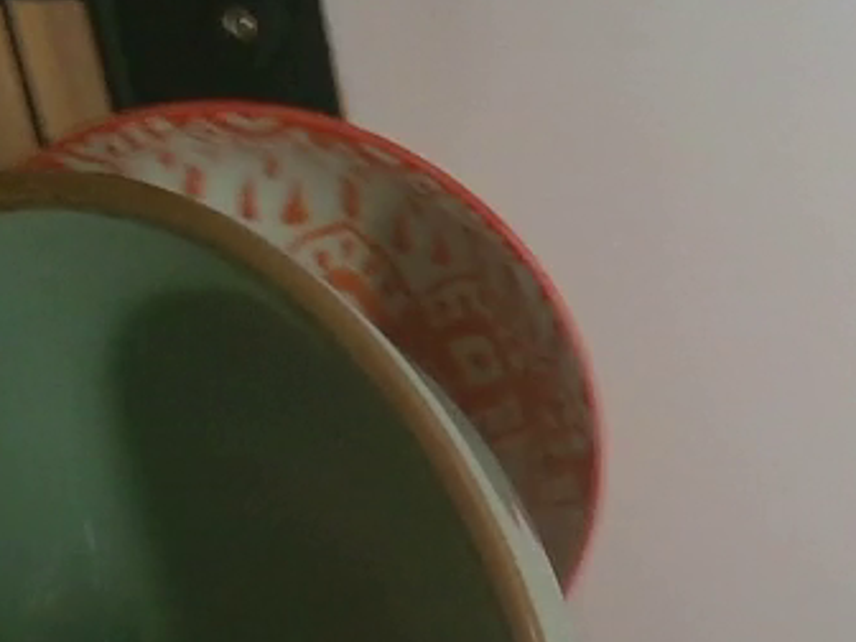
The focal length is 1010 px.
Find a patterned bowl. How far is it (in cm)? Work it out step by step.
Position in the image: (464, 329)
Edges: (158, 104), (601, 455)
Size in pixels = √((601 - 158)² + (455 - 104)²) = 565 px
Actual size ≈ 8.7 cm
Depth = focal length · actual size / size in pixels = 1010 · 8.7 / 565 = 15.6 cm
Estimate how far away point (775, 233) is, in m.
0.448
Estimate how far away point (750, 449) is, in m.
0.509
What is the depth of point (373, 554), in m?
0.125
